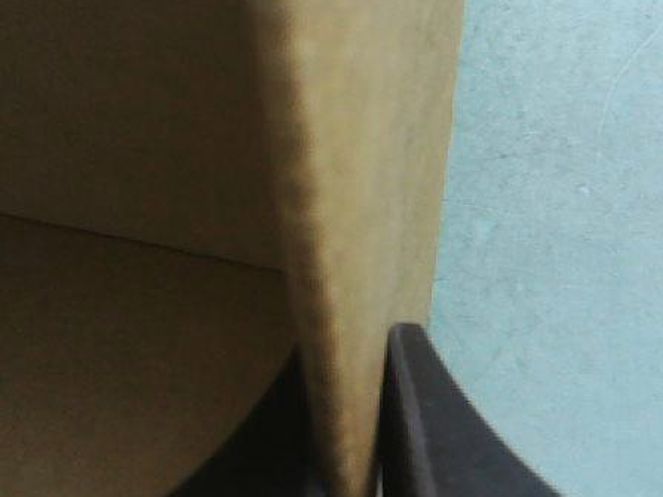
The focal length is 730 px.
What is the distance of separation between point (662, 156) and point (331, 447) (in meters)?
0.201

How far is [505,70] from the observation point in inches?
10.55

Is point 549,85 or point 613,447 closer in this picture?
point 613,447

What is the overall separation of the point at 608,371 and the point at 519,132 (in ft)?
0.291

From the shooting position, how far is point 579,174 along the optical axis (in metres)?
0.241

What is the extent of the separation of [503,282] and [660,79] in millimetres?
106

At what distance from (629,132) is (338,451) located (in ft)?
0.662

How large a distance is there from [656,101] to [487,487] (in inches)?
8.58

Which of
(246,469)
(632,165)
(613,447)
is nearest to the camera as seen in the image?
(246,469)

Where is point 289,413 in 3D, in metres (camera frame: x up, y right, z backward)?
(-0.020, -0.005, -0.091)

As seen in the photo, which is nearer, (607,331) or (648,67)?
(607,331)

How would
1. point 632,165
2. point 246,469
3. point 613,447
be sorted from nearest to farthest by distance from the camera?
point 246,469, point 613,447, point 632,165

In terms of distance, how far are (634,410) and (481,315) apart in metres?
0.047

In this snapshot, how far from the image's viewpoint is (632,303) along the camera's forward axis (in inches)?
8.46

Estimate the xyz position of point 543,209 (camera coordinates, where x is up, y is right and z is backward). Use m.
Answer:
(0.012, 0.069, -0.235)

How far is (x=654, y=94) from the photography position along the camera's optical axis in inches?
10.10

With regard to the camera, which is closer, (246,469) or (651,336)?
(246,469)

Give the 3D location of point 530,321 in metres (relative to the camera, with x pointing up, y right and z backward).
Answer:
(-0.021, 0.058, -0.215)

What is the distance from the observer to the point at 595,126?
25.1 centimetres

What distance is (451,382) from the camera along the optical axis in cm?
10.0

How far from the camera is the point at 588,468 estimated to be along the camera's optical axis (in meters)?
0.192

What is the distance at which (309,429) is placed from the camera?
0.287ft

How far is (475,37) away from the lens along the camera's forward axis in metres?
0.278
